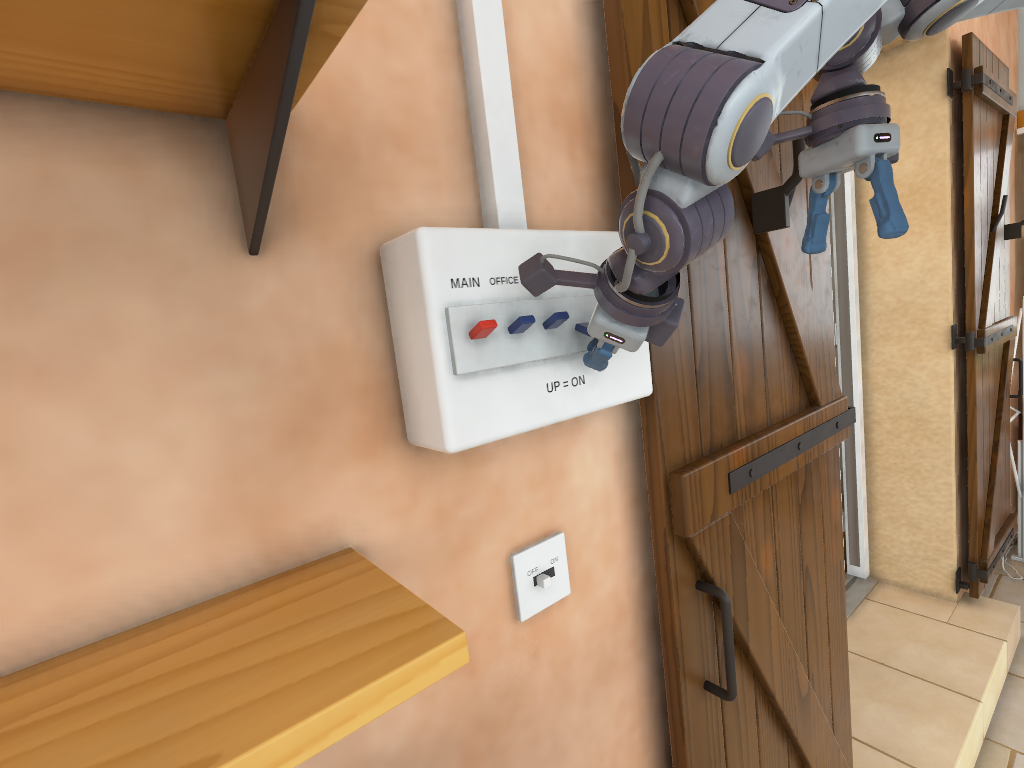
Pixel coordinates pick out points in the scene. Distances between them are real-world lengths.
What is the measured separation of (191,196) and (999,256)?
265.9cm

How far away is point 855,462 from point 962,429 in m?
0.384

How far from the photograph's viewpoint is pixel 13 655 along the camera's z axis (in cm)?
33.8

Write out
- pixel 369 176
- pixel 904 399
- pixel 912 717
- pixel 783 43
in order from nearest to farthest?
1. pixel 783 43
2. pixel 369 176
3. pixel 912 717
4. pixel 904 399

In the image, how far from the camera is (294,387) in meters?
0.445

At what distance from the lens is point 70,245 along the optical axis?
35.2 cm

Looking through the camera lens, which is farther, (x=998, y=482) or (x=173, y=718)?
(x=998, y=482)

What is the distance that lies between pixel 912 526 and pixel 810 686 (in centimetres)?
156.6

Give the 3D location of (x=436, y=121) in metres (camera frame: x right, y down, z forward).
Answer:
(-0.079, -0.273, 0.527)

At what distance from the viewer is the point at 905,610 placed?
1997 mm

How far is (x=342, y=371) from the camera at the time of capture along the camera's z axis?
0.471 meters

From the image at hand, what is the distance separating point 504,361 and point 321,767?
16.14 inches

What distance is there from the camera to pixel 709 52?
0.945 feet

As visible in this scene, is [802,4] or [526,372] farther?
[526,372]

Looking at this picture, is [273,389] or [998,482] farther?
[998,482]

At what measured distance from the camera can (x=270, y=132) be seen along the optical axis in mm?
323

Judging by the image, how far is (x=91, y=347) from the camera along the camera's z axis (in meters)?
0.360

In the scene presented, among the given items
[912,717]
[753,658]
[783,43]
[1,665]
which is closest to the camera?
[783,43]

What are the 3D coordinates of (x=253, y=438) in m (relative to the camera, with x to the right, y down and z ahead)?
(-0.217, 0.046, 0.426)

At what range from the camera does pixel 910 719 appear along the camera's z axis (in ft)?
4.929

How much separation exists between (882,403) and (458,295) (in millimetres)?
2275

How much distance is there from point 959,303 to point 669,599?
2.010 metres

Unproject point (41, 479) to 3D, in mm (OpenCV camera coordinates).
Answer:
(-320, 65, 345)
